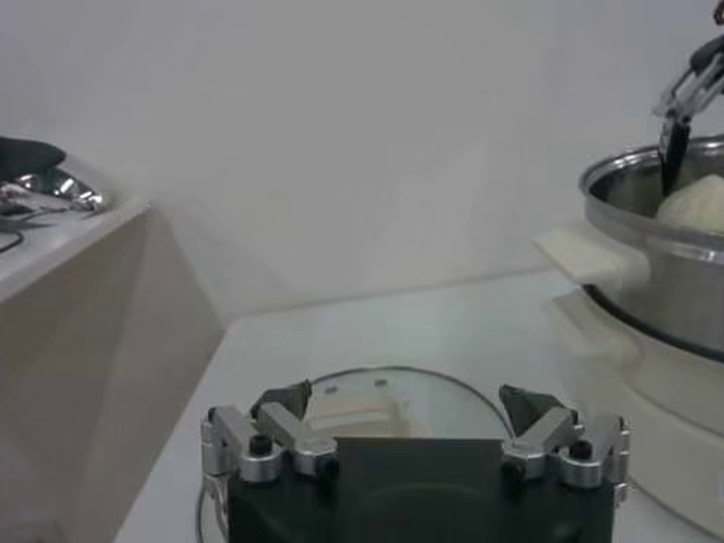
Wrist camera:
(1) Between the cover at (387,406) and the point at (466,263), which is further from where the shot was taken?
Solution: point at (466,263)
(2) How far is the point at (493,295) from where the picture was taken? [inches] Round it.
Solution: 26
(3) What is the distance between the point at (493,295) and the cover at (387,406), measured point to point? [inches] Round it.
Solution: 12
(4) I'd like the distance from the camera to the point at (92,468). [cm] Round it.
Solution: 90
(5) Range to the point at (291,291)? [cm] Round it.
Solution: 75
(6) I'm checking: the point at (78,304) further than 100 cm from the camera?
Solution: no
